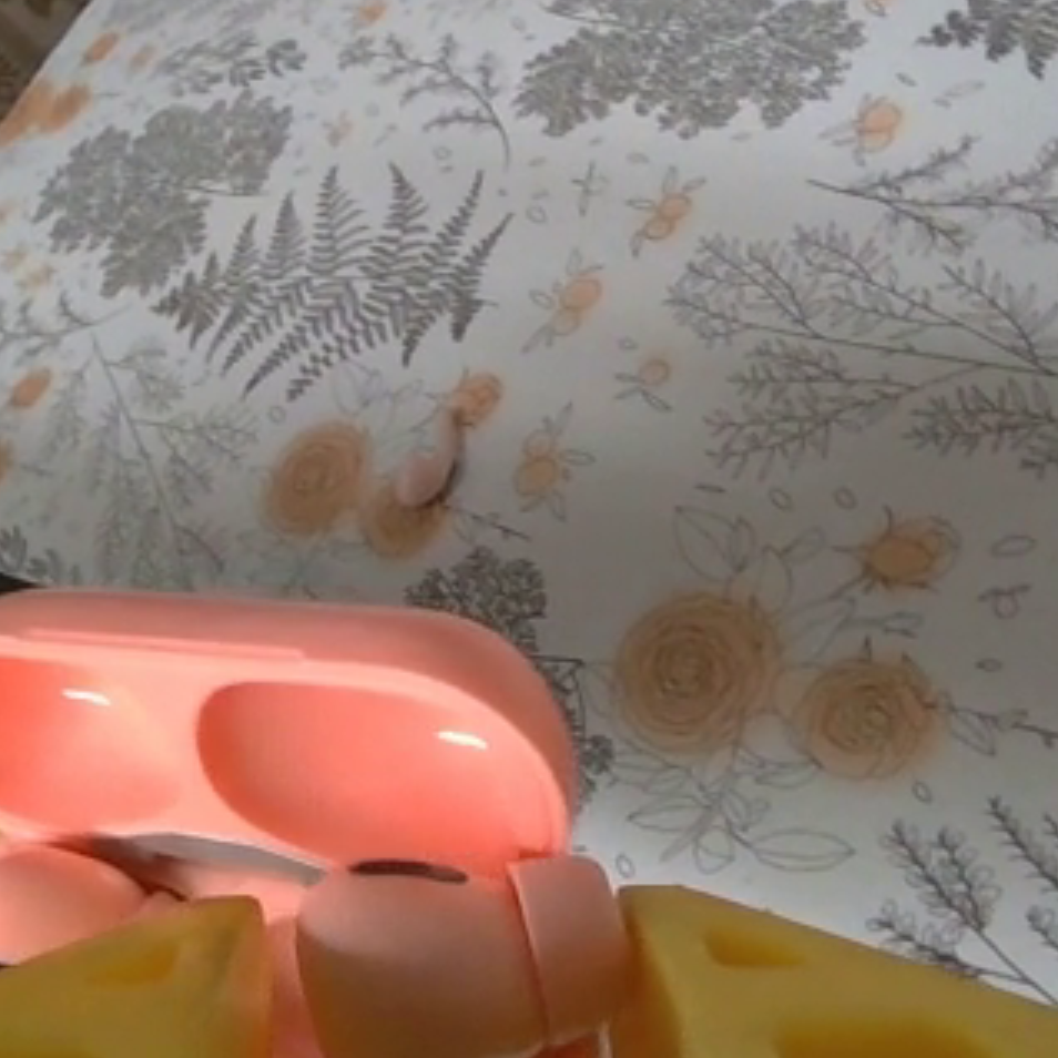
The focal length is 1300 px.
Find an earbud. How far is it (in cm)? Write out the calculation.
Pixel: (447, 976)
Edge pixels: (311, 1004), (617, 1004)
Span in pixels = 617 − 311 = 306 px
Real span ≈ 1.9 cm
Depth = focal length × real span ÷ span in pixels = 1300 × 1.9 ÷ 306 = 8.1 cm
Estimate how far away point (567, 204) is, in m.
0.408
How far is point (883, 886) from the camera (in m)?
0.256
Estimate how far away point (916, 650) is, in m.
0.277
